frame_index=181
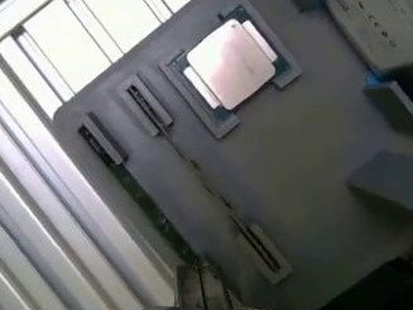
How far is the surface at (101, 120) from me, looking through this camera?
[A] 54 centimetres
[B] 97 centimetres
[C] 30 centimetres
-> C
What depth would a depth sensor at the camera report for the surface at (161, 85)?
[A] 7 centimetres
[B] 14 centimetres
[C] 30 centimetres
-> C
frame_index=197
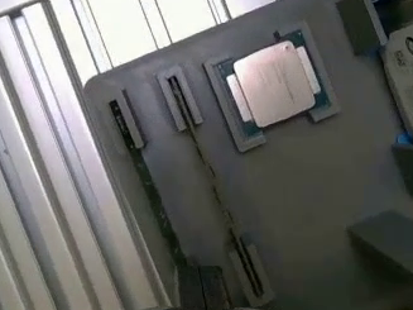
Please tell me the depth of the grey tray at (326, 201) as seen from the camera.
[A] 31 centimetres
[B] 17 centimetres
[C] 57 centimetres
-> A
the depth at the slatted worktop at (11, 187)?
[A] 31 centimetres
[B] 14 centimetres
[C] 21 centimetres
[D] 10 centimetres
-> A
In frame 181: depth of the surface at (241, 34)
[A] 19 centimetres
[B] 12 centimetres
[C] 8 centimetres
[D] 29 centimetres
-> D
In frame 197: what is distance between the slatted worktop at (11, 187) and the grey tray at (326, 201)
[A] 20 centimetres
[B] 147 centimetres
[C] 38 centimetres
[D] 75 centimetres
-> A
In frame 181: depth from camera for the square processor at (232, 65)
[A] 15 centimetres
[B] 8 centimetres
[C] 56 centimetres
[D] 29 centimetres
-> D
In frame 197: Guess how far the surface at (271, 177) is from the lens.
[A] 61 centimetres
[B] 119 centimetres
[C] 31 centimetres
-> C
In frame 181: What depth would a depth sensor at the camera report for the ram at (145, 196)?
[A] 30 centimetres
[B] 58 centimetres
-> A
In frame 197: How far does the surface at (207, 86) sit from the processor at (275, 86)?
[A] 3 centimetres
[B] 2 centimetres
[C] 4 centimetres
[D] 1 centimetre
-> C
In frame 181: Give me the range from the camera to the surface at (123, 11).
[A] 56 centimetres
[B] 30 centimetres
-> B
